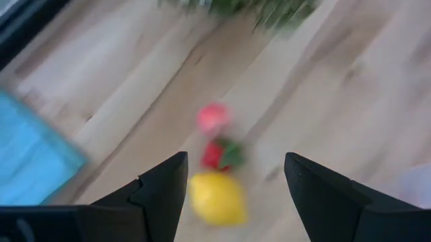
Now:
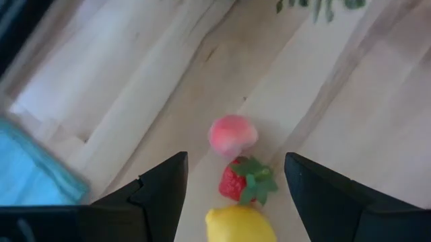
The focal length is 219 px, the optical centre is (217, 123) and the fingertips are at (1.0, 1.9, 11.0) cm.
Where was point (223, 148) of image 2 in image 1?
[206, 127]
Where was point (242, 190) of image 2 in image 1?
[220, 160]
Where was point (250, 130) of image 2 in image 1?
[228, 116]
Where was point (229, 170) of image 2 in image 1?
[211, 144]
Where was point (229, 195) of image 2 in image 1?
[210, 164]
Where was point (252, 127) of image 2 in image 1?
[229, 114]
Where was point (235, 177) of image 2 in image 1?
[215, 150]
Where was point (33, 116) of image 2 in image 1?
[40, 95]
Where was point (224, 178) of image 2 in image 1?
[207, 151]
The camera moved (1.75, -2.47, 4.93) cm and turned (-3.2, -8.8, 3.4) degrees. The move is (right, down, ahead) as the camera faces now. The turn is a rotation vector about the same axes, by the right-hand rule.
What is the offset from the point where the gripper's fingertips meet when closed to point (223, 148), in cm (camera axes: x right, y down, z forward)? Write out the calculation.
Same point in image 1: (206, 127)
Lens distortion: small
Corrected for the turn = (206, 127) rotated by (3.2, 8.8, -3.4) degrees = (240, 114)
Shift in y = 114 − 148 = -34 px
Pixels from centre = 114 − 123 = -9 px
Depth = (focal length × move down − pixels from centre × move ahead) / shift = (219 × (-2.47) − (-9) × 4.93) / (-34) = (-540.93 − (-44.37)) / (-34) = -496.56 / (-34) = 14.6 cm
Right of the camera = (x − centre x) × depth / focal length = (223 − 217) × 14.6 / 219 = 0.4 cm
Down from the camera = (y − centre y) × depth / focal length = (148 − 123) × 14.6 / 219 = 1.7 cm
From the fingertips = (right, down, depth) − fingertips = (0.4, 1.7, 14.6) − (1.0, 1.9, 11.0) = (-0.6, -0.2, 3.6) cm
Between the fingers? no
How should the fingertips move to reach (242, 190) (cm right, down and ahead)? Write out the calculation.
Same point in image 1: (220, 160)
Lens distortion: small
Corrected for the turn = (220, 160) rotated by (3.2, 8.8, -3.4) degrees = (256, 147)
Shift in y = 147 − 190 = -43 px
Pixels from centre = 147 − 123 = 24 px
Depth = (focal length × move down − pixels from centre × move ahead) / shift = (219 × (-2.47) − 24 × 4.93) / (-43) = (-540.93 − 118.32) / (-43) = -659.25 / (-43) = 15.3 cm
Right of the camera = (x − centre x) × depth / focal length = (242 − 217) × 15.3 / 219 = 1.7 cm
Down from the camera = (y − centre y) × depth / focal length = (190 − 123) × 15.3 / 219 = 4.7 cm
From the fingertips = (right, down, depth) − fingertips = (1.7, 4.7, 15.3) − (1.0, 1.9, 11.0) = (0.7, 2.8, 4.3) cm
Between the fingers? no
